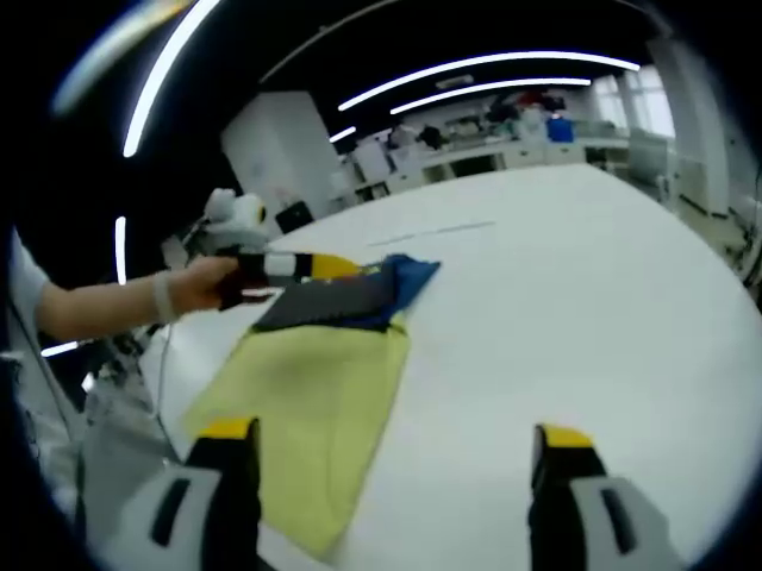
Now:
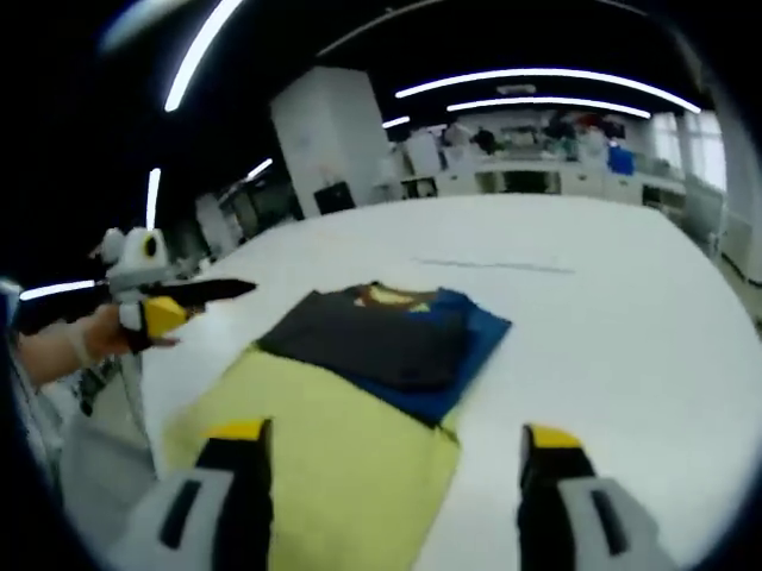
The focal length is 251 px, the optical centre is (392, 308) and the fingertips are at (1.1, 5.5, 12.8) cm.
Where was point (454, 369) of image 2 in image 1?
[396, 295]
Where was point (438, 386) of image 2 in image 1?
[385, 305]
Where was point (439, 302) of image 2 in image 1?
[384, 263]
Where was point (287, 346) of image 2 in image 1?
[277, 321]
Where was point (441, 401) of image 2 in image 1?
[388, 313]
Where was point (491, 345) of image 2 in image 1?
[423, 278]
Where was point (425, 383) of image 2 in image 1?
[377, 307]
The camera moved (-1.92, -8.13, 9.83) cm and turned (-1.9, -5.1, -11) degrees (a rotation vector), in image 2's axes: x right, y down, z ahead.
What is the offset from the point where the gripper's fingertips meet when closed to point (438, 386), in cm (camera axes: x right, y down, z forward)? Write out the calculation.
In image 1: (385, 305)
Lens distortion: small
Corrected for the turn = (385, 305) rotated by (1.9, 5.1, 11) degrees = (409, 298)
Shift in y = 298 - 386 = -88 px
Pixels from centre = 298 - 308 = -10 px
Depth = (focal length * move down - pixels from centre * move ahead) / shift = (251 * (-8.13) - (-10) * 9.83) / (-88) = (-2040.63 - (-98.3)) / (-88) = -1942.33 / (-88) = 22.1 cm
Right of the camera ≈ 4.3 cm
Down from the camera ≈ 7.1 cm
Offset = (right, down, depth) - fingertips = (4.3, 7.1, 22.1) - (1.1, 5.5, 12.8) = (3.2, 1.6, 9.3) cm
Would the fingertips close on that exact spot? no
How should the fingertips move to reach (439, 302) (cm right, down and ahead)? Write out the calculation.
In image 1: (384, 263)
Lens distortion: small
Corrected for the turn = (384, 263) rotated by (1.9, 5.1, 11) degrees = (416, 256)
Shift in y = 256 - 302 = -46 px
Pixels from centre = 256 - 308 = -52 px
Depth = (focal length * move down - pixels from centre * move ahead) / shift = (251 * (-8.13) - (-52) * 9.83) / (-46) = (-2040.63 - (-511.16)) / (-46) = -1529.47 / (-46) = 33.2 cm
Right of the camera ≈ 6.4 cm
Down from the camera ≈ -0.8 cm
Offset = (right, down, depth) - fingertips = (6.4, -0.8, 33.2) - (1.1, 5.5, 12.8) = (5.3, -6.3, 20.4) cm
Would the fingertips close on that exact spot? no
